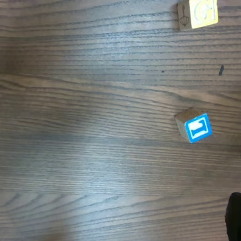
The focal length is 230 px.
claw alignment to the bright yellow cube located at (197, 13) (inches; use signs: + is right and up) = (+4, +3)
